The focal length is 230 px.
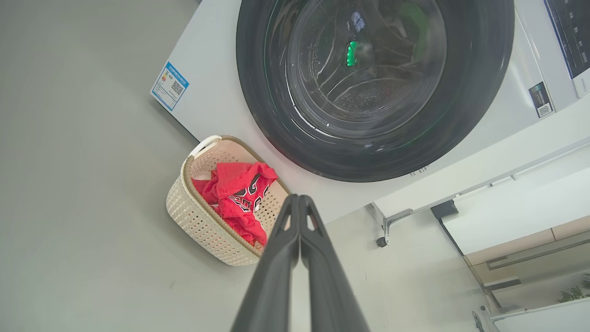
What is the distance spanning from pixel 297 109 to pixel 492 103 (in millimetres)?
366

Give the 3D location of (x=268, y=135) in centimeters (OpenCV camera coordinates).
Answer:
(-6.3, -9.0, 50.5)

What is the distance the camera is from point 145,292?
380 millimetres

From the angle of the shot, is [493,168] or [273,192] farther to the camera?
[493,168]

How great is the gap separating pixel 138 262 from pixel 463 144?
65.8 cm

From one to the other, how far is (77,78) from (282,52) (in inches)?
16.48

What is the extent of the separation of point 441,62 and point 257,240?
19.17 inches

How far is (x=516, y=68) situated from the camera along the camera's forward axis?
1.192ft

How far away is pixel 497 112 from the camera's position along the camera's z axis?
406mm

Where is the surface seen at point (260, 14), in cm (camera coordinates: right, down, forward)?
(-6.3, -28.1, 38.4)

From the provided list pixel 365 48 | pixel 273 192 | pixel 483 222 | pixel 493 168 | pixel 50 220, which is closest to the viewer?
pixel 50 220

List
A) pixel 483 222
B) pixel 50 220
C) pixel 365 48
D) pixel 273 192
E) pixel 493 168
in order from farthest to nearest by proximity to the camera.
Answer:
1. pixel 483 222
2. pixel 493 168
3. pixel 273 192
4. pixel 365 48
5. pixel 50 220

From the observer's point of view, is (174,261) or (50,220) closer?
(50,220)

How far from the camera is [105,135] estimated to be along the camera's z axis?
43.2 cm

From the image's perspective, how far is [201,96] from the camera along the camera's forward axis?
1.661 feet

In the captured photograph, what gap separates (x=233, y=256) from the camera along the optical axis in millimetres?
450

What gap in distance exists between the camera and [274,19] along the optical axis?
1.289 feet

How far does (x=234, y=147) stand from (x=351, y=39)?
32.4 centimetres

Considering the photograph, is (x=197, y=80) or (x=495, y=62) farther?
(x=197, y=80)

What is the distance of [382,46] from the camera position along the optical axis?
421 mm

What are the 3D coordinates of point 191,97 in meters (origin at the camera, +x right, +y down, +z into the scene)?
(-0.242, -0.180, 0.513)

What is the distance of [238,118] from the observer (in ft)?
1.71

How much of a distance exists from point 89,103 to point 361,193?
616 millimetres
